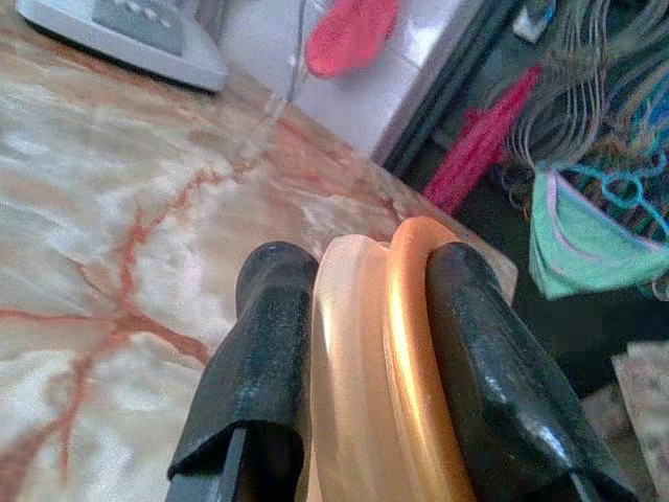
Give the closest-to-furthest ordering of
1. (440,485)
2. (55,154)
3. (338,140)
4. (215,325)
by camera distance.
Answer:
(440,485), (215,325), (55,154), (338,140)

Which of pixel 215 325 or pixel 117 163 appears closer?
pixel 215 325

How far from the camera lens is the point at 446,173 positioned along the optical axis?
766mm

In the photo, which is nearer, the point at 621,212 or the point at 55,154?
the point at 55,154

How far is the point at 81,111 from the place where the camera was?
0.391 m

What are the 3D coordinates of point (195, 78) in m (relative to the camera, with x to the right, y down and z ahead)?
(-0.188, -0.227, 0.554)

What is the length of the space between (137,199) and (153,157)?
75mm

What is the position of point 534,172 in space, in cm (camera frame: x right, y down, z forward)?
(36.1, -14.7, 78.2)

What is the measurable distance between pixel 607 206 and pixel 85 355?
805 mm

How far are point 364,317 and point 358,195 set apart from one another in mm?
490

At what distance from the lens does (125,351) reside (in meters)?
0.224

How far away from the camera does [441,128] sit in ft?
2.918

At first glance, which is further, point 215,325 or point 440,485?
point 215,325

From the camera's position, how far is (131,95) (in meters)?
0.468

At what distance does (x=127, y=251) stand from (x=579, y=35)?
0.821m

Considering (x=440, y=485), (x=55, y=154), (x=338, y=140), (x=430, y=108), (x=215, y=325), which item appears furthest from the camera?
(x=430, y=108)

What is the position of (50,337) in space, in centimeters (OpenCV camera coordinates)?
(-14.5, 4.3, 21.1)

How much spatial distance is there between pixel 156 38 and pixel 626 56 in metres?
0.739

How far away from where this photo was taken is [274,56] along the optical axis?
892 millimetres

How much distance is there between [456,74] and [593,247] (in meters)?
0.419

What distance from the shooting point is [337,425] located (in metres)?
0.069

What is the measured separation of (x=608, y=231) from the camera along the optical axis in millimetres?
737

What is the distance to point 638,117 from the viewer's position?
71.3cm
